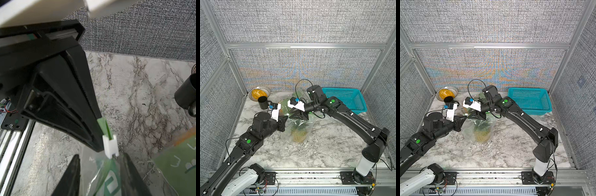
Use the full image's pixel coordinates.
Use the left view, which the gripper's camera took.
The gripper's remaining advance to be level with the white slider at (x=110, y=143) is 7 millimetres.
